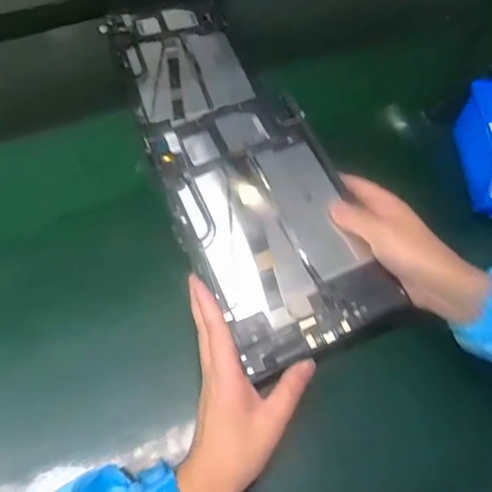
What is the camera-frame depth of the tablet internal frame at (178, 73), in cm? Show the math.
Edges: (147, 11), (197, 119)
Real span parallel to the image plane ~ 15.4 cm
Apparent span = sqrt((197 - 147)**2 + (119 - 11)**2) = 119 px
Focal length ~ 470 px
Distance = focal length * real span / apparent span = 470 * 15.4 / 119 = 60.8 cm
